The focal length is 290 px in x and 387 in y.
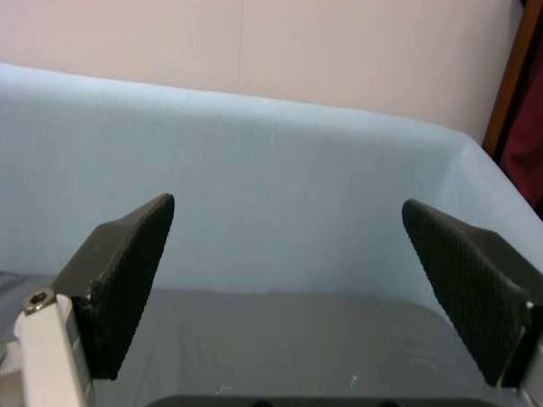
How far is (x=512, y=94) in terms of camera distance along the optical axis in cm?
86.3

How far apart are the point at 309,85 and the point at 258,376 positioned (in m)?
0.576

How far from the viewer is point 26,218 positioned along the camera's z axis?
0.684 meters

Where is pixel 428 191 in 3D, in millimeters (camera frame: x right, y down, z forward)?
(431, -24, 808)

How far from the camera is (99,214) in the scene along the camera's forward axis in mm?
702

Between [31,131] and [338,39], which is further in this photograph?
[338,39]

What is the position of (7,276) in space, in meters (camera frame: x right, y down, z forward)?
(-0.659, 0.136, 0.702)

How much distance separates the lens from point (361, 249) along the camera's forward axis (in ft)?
2.714

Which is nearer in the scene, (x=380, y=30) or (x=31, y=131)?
(x=31, y=131)

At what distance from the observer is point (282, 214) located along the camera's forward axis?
77.0 cm

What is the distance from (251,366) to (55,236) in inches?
21.29

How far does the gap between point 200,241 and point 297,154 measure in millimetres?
302

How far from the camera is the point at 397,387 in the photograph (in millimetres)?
602

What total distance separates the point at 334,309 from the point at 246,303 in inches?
9.28

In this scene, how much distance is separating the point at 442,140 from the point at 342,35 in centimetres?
34.4

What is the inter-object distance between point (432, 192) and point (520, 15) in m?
0.467

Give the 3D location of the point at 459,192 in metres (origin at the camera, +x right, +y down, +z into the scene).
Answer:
(0.491, -0.021, 0.767)

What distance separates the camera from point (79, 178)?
677 millimetres

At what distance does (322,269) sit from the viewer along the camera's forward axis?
82.8 centimetres

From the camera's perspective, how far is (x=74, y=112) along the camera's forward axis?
0.644 metres

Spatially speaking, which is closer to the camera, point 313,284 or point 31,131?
point 31,131
